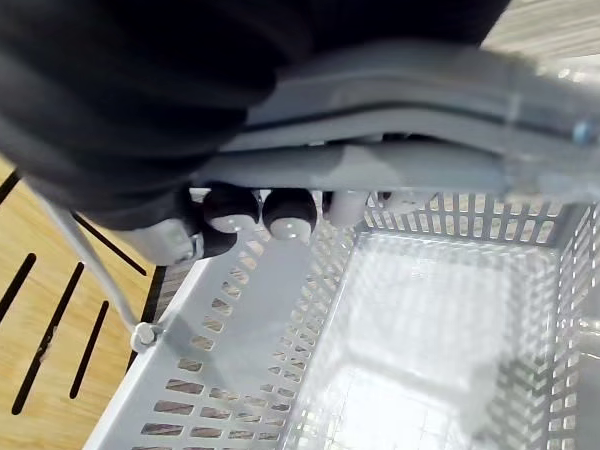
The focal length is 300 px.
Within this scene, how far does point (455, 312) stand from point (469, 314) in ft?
0.039

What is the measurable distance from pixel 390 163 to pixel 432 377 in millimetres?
278

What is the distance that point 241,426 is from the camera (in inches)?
9.21

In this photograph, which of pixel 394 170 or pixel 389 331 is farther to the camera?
pixel 389 331

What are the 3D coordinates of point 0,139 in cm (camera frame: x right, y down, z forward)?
(-5.2, -1.5, 5.1)

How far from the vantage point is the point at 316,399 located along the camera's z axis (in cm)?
29.3

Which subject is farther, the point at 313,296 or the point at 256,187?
the point at 313,296

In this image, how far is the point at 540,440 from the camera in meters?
0.225

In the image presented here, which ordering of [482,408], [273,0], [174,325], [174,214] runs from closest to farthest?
[273,0] < [174,214] < [174,325] < [482,408]

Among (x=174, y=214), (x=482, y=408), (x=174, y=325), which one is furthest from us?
(x=482, y=408)

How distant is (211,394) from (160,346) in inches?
2.43

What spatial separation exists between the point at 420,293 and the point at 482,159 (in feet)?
0.915

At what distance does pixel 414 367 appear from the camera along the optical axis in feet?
0.931

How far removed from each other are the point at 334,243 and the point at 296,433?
18.7 centimetres

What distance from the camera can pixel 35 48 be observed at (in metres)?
0.041

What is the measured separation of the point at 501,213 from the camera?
0.285 meters

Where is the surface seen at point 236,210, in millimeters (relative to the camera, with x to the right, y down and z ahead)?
(-18, -4, 87)

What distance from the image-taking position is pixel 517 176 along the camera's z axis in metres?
0.062

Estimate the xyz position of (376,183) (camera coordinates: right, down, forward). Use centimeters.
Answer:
(1.8, -1.0, 7.1)

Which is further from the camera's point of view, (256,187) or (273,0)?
(256,187)

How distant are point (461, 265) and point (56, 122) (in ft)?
1.107

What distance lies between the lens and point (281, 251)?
25.0cm

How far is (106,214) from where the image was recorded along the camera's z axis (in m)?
0.071
